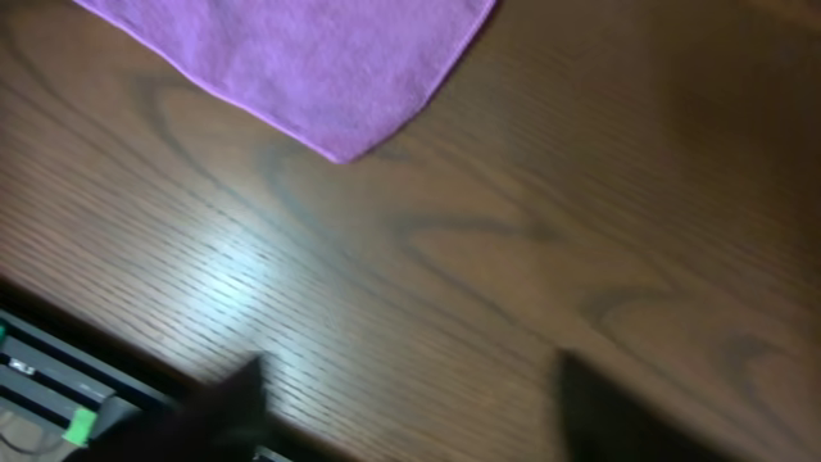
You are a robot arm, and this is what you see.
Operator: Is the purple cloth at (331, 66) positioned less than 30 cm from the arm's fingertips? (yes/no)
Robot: yes
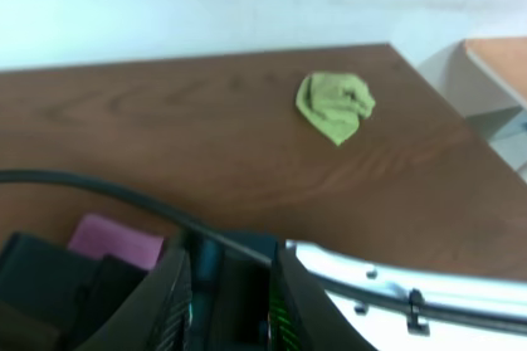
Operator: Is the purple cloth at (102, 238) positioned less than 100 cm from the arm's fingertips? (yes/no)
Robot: yes
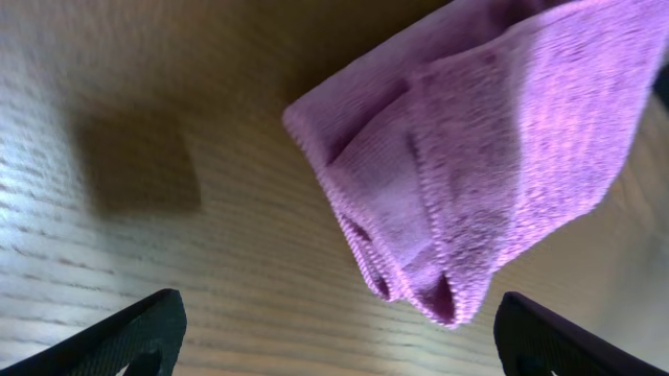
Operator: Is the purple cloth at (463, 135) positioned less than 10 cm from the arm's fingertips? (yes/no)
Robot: yes
